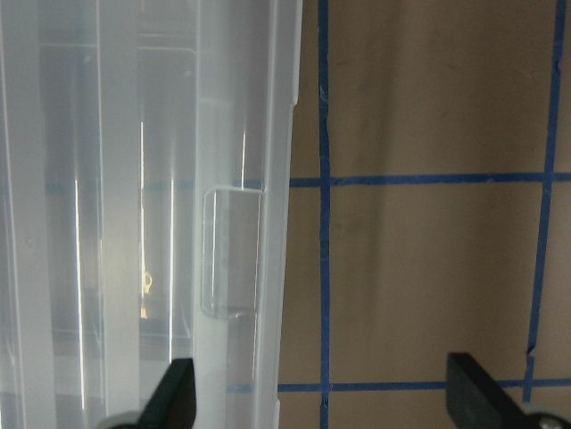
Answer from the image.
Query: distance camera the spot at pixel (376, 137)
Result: The depth is 43.2 cm.
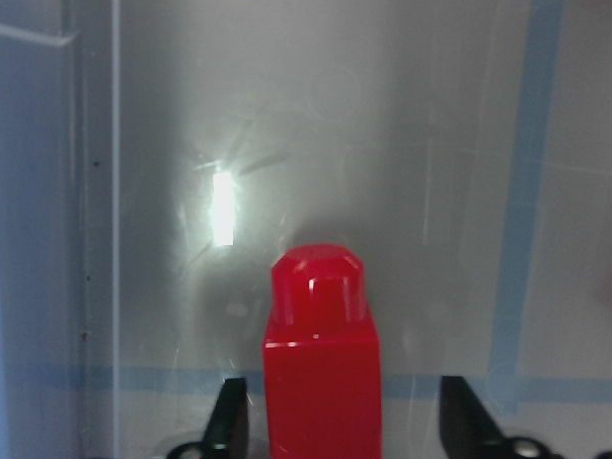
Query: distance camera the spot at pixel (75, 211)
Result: The depth is 15.0 cm.
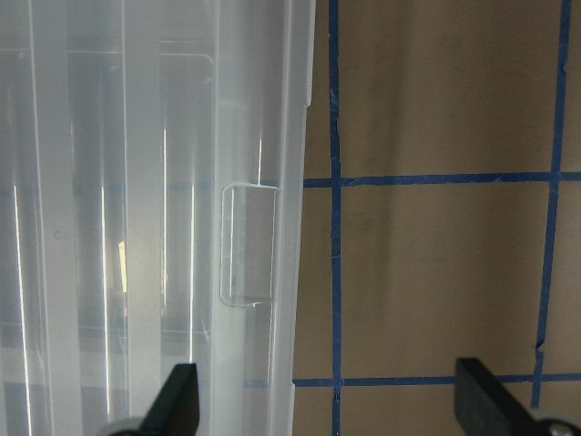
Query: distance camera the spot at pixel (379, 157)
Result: The depth is 45.5 cm.
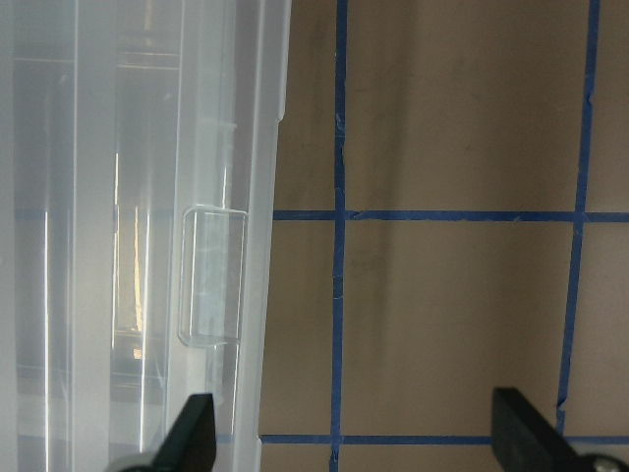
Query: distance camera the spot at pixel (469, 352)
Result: The depth is 47.0 cm.
